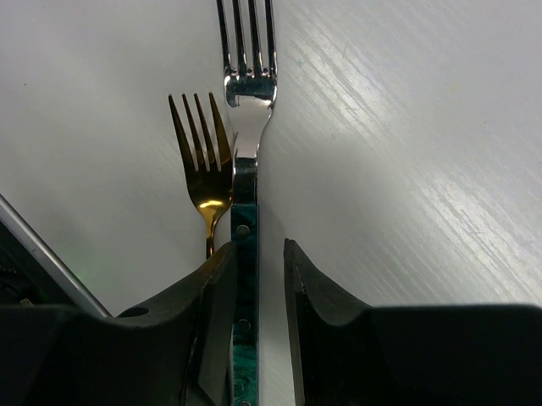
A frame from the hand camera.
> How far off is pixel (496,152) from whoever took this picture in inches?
5.4in
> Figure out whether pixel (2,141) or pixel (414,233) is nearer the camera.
pixel (414,233)
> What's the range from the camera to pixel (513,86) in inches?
5.2in
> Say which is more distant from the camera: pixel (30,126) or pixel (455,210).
pixel (30,126)
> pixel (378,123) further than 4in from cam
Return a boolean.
true
